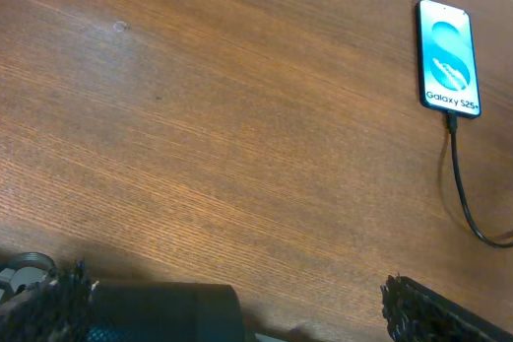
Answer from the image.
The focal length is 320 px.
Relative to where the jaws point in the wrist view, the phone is 1 cm up.
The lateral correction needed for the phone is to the right.
